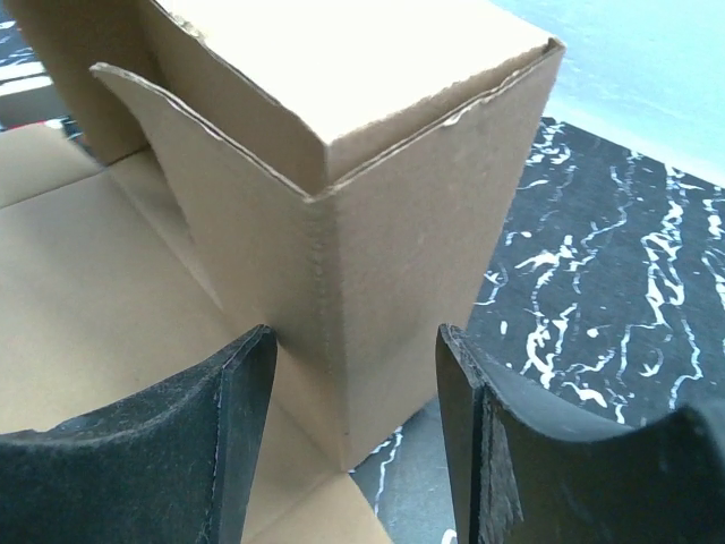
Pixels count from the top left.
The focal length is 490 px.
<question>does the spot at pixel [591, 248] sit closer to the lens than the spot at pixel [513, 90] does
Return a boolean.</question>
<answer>false</answer>
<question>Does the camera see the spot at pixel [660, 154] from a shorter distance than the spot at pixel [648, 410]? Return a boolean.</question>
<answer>false</answer>
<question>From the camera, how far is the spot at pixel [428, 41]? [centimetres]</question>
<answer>Its depth is about 10.8 cm.</answer>
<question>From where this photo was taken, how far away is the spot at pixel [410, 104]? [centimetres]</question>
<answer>I'd say 9.3 cm.</answer>
